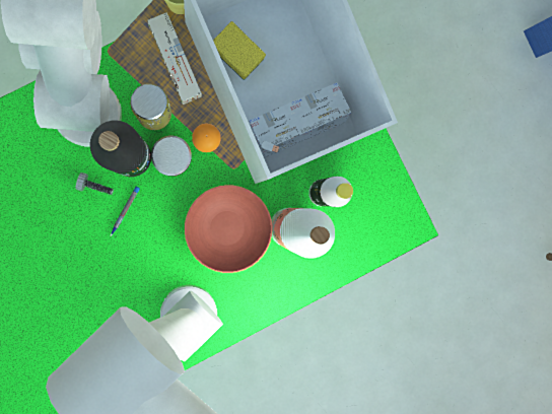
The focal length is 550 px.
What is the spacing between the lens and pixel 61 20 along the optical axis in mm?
793

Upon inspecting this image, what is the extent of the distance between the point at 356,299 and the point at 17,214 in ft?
3.962

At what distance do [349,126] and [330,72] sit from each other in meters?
0.125

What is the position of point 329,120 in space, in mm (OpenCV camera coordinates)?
(109, -178, 1151)

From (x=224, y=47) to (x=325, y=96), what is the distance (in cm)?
23.6

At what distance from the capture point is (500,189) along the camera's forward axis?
2.030m

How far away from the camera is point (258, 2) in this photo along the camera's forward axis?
1210mm

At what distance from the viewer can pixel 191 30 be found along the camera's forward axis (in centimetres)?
115.3

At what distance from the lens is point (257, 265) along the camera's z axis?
121.7 centimetres

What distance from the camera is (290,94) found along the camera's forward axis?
1.222 meters

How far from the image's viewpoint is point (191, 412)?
21.36 inches

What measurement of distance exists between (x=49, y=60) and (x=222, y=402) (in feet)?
4.543

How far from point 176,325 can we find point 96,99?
0.445 meters

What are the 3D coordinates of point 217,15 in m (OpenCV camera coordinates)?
(-0.127, -0.414, 1.198)

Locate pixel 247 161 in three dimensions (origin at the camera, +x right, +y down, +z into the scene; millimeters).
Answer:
(-63, -97, 1188)

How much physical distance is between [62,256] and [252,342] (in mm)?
915

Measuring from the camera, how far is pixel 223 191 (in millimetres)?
1173

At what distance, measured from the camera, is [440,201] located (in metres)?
1.999
